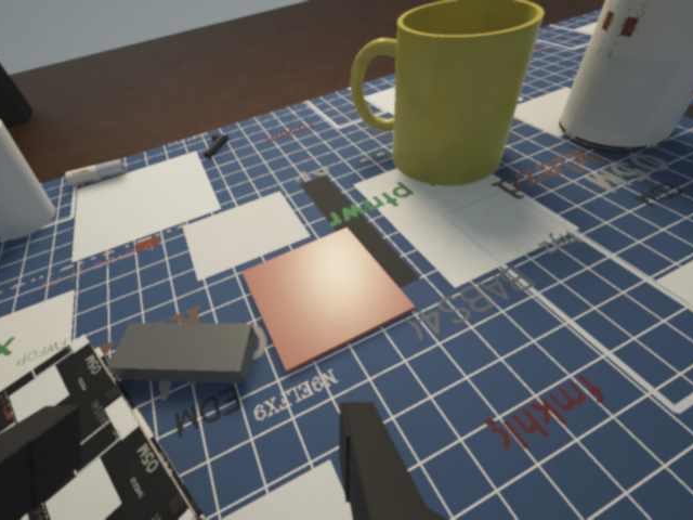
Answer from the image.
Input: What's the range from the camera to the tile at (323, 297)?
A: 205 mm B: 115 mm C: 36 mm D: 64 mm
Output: A
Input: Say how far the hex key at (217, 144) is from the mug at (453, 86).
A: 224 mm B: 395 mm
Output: A
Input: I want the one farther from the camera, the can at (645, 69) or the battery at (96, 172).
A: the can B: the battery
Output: B
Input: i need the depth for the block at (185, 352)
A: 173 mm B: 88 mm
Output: A
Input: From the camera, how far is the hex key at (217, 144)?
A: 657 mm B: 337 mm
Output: B
